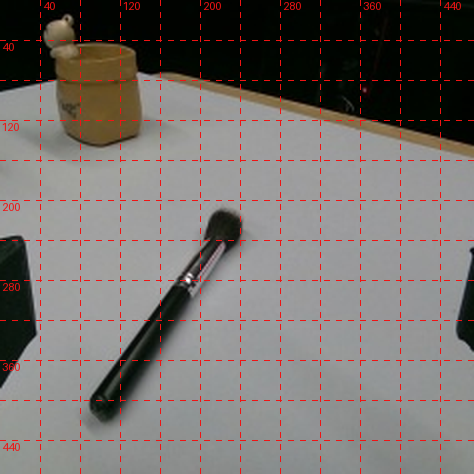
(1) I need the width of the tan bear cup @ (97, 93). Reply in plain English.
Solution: 75 mm
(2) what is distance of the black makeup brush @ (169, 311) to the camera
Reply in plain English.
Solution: It's about 204 mm away.
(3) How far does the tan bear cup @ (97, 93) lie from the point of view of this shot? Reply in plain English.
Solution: 379 mm from the camera.
